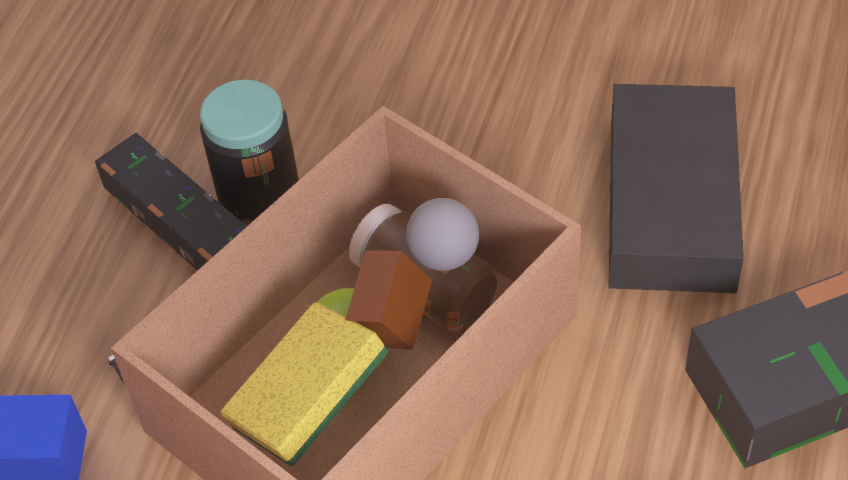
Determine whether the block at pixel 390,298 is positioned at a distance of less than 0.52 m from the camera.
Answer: Nope
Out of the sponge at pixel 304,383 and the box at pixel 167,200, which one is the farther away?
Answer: box
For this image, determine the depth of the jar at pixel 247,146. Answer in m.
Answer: 1.24
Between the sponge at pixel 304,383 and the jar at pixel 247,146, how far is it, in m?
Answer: 0.24
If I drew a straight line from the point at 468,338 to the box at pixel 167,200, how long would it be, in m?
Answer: 0.34
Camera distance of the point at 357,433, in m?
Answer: 1.18
